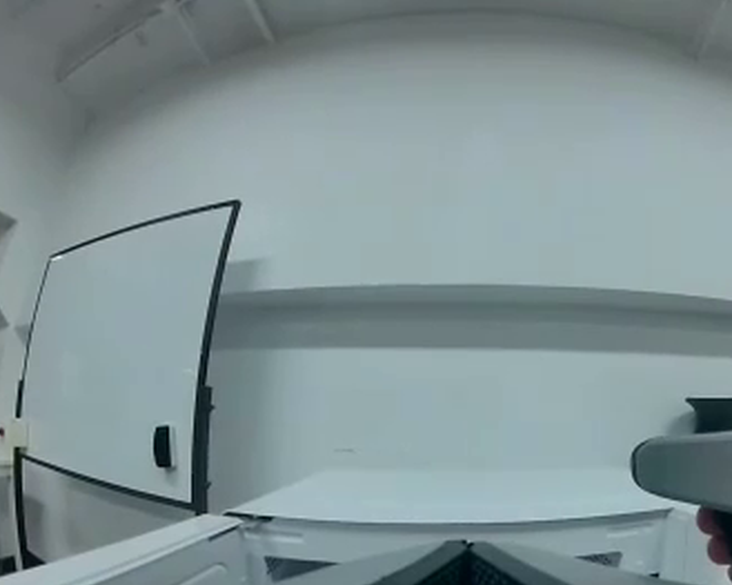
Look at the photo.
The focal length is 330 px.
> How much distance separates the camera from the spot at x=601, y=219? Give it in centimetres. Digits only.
93.9
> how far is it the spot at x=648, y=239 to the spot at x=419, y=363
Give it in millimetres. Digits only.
876
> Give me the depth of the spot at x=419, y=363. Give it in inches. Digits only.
41.5
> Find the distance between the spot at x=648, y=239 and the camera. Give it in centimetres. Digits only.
86.5
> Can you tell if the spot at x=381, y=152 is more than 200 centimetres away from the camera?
No.
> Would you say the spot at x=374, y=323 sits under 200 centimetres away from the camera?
Yes.
